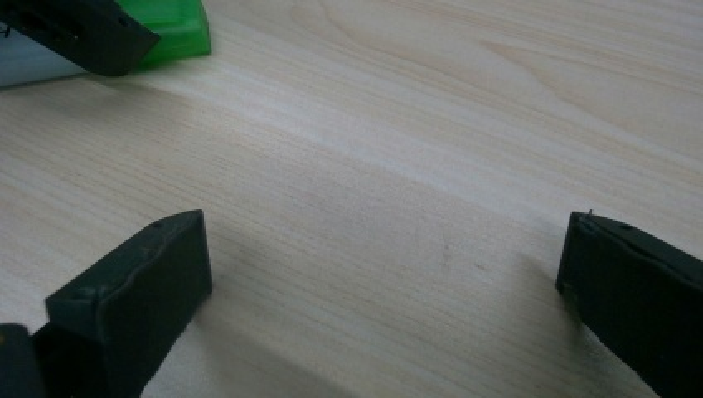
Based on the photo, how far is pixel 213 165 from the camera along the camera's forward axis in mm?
115

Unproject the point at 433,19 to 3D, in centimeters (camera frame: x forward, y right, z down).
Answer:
(14.7, 3.4, -7.4)

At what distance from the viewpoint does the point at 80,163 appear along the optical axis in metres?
0.115

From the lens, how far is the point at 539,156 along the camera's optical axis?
11.6cm

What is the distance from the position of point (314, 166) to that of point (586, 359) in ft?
0.294

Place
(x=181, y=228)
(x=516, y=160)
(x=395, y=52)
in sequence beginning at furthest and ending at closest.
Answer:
(x=395, y=52)
(x=516, y=160)
(x=181, y=228)

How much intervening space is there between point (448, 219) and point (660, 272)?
0.170 feet

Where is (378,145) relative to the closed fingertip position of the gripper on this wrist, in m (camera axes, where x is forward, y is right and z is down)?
(0.006, 0.000, -0.024)

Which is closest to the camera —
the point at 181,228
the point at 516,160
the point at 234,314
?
the point at 181,228

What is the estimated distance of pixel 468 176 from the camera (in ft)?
0.370

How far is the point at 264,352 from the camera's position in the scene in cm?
8.9

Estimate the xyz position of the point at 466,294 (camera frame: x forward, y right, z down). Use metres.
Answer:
(0.096, 0.031, 0.026)

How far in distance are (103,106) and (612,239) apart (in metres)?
0.154

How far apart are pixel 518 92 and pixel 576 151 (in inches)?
1.15

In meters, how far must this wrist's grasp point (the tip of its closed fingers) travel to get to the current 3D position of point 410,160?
0.022

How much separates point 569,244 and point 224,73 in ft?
0.404

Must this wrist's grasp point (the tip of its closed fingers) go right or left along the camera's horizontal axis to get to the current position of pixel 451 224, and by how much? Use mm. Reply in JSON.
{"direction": "right", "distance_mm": 21}

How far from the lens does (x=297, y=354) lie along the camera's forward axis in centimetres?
8.9

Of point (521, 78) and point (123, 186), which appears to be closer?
point (123, 186)

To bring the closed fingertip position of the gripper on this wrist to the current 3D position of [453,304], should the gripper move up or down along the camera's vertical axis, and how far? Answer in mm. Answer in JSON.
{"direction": "down", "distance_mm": 21}

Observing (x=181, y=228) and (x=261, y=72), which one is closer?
(x=181, y=228)

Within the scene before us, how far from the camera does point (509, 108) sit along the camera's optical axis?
0.412 feet

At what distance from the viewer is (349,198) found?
109 mm

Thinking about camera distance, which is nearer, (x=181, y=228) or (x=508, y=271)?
(x=181, y=228)

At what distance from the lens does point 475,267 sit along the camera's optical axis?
9.9cm

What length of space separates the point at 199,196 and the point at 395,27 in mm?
100

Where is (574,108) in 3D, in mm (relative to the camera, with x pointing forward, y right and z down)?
(126, 78, -32)
